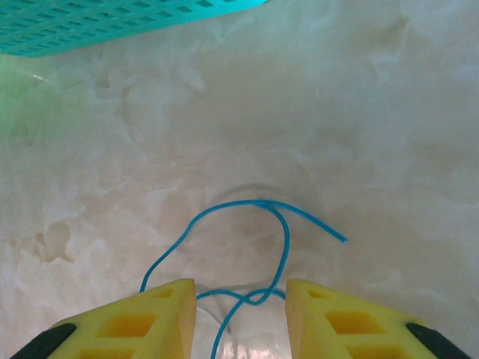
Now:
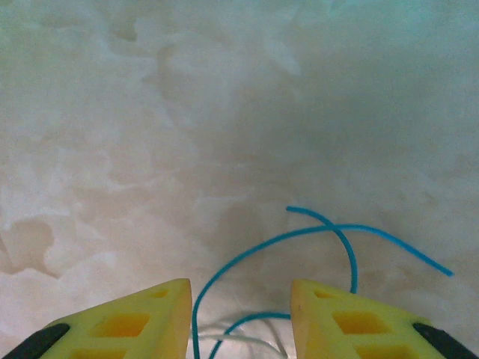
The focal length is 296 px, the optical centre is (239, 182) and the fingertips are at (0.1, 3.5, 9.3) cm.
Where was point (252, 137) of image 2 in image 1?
[178, 142]
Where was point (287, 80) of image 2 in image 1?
[197, 95]
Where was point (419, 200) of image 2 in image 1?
[294, 172]
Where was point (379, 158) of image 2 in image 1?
[261, 142]
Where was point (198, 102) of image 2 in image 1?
[145, 122]
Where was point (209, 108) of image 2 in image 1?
[151, 125]
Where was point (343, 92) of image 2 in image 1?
[232, 95]
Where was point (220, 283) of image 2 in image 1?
[165, 257]
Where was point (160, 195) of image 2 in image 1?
[127, 193]
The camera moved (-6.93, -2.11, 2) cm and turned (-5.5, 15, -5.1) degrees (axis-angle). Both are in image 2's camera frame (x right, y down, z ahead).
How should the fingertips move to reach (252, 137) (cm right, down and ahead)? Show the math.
Match in image 1: (178, 142)
Lens distortion: small
With the camera's turn undone = (178, 142) rotated by (5.5, -15, 5.1) degrees = (94, 98)
Parallax in x = 94 - 252 = -158 px
Pixels from centre = 94 - 239 = -145 px
Depth = (focal length × move right - pixels from centre × move ahead) / parallax = (296 × (-6.93) - (-145) × 2) / (-158) = (-2051.28 - (-290)) / (-158) = -1761.28 / (-158) = 11.1 cm
Right of the camera = (x - centre x) × depth / focal length = (252 - 239) × 11.1 / 296 = 0.5 cm
Down from the camera = (y - centre y) × depth / focal length = (137 - 182) × 11.1 / 296 = -1.7 cm
From the fingertips = (right, down, depth) - fingertips = (0.5, -1.7, 11.1) - (0.1, 3.5, 9.3) = (0.4, -5.2, 1.8) cm
Between the fingers? no
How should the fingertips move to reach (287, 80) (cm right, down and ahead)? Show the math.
Match in image 1: (197, 95)
Lens distortion: small
With the camera's turn undone = (197, 95) rotated by (5.5, -15, 5.1) degrees = (120, 48)
Parallax in x = 120 - 287 = -167 px
Pixels from centre = 120 - 239 = -119 px
Depth = (focal length × move right - pixels from centre × move ahead) / parallax = (296 × (-6.93) - (-119) × 2) / (-167) = (-2051.28 - (-238)) / (-167) = -1813.28 / (-167) = 10.9 cm
Right of the camera = (x - centre x) × depth / focal length = (287 - 239) × 10.9 / 296 = 1.8 cm
Down from the camera = (y - centre y) × depth / focal length = (80 - 182) × 10.9 / 296 = -3.8 cm
From the fingertips = (right, down, depth) - fingertips = (1.8, -3.8, 10.9) - (0.1, 3.5, 9.3) = (1.7, -7.3, 1.6) cm
Between the fingers? no
